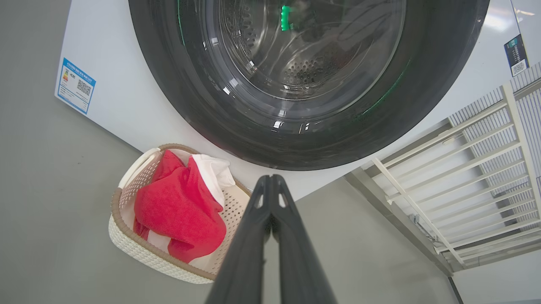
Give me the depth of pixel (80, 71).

approx. 15.8 inches

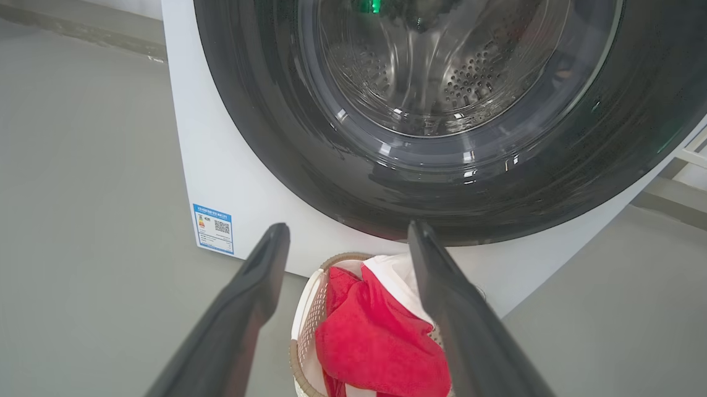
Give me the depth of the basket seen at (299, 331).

approx. 15.7 inches

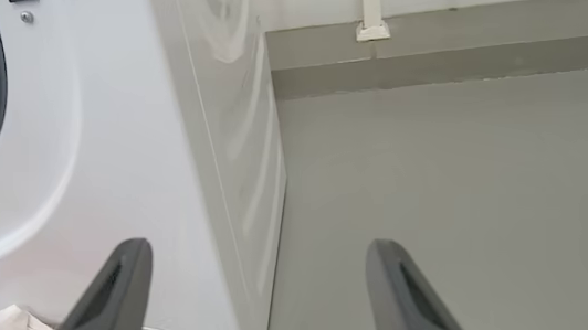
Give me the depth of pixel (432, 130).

approx. 41.2 inches

